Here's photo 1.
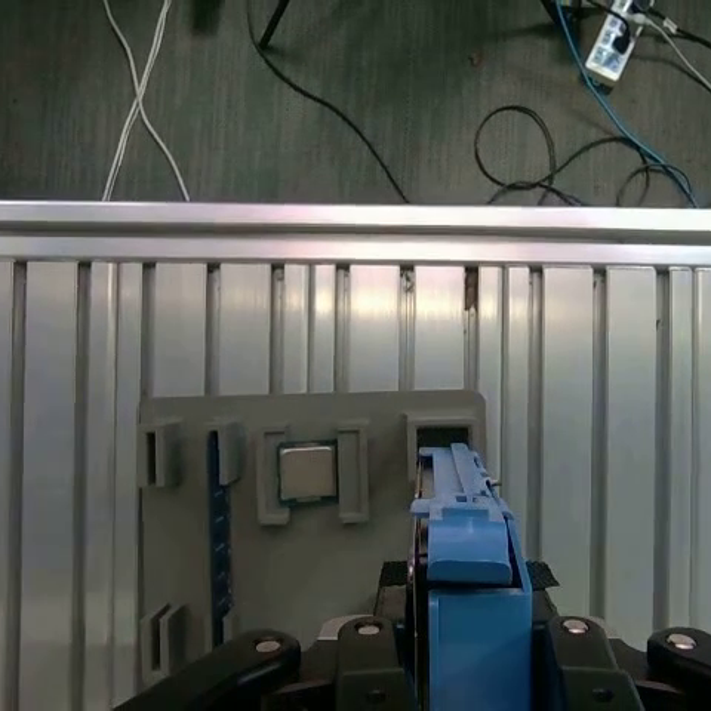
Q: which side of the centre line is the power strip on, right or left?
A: Right
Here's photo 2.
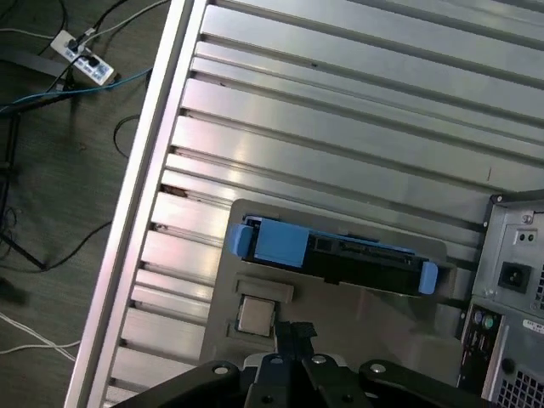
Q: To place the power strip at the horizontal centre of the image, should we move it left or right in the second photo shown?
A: Right
